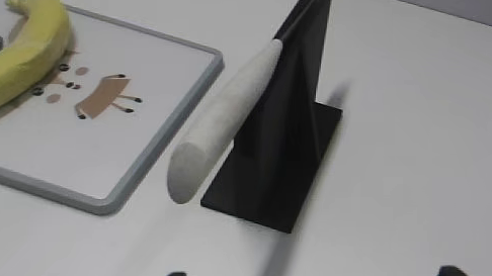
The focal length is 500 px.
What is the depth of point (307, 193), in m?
0.42
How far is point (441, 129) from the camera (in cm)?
49.5
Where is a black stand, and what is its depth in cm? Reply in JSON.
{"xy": [261, 185], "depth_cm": 37.3}
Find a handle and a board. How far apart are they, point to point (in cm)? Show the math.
Handle: at (195, 155), depth ≈ 23.8 cm
Board: at (79, 140), depth ≈ 42.1 cm
Offset across the image ≈ 14.7 cm
Depth offset = 42.1 - 23.8 = 18.3 cm
Straight-line distance = sqrt(offset across the image^2 + depth offset^2) = sqrt(14.7^2 + 18.3^2) = 23.5 cm
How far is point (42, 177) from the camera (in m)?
0.39
